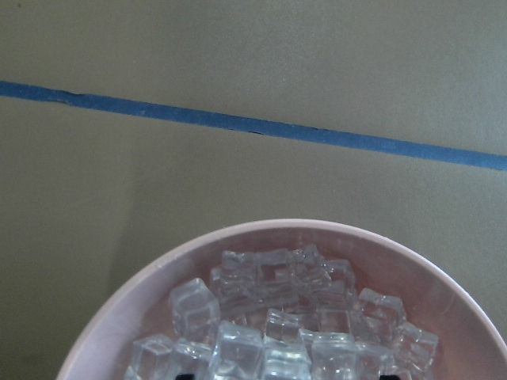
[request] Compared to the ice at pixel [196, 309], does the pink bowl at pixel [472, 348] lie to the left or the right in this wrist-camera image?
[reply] right
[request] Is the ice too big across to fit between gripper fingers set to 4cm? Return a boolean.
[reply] False
